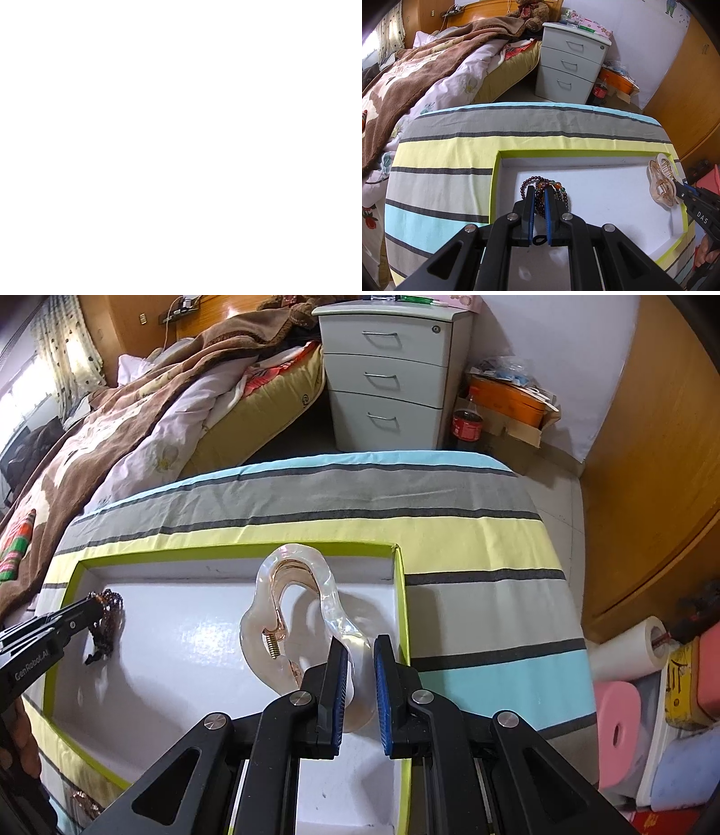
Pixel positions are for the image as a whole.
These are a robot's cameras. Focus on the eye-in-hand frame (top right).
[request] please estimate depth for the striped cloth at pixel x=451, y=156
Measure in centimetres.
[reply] 14.5
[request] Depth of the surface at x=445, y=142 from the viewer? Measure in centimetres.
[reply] 15.3
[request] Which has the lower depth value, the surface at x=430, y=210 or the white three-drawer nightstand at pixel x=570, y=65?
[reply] surface at x=430, y=210
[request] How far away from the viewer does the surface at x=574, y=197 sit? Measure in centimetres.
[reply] 13.9
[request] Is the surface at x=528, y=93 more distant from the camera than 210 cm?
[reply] No
